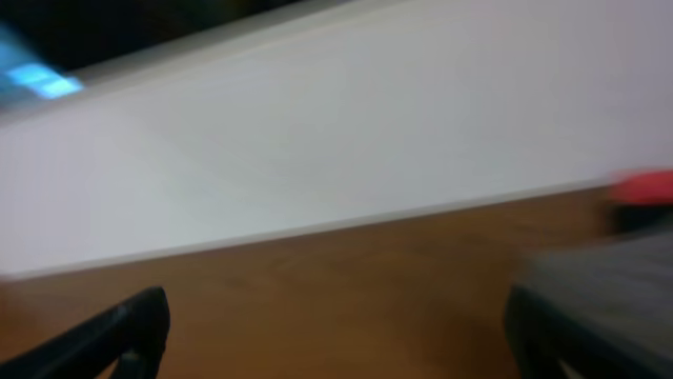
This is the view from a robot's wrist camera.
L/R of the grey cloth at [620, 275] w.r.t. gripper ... right
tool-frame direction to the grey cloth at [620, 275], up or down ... down
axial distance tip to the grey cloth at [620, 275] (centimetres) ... 23.7
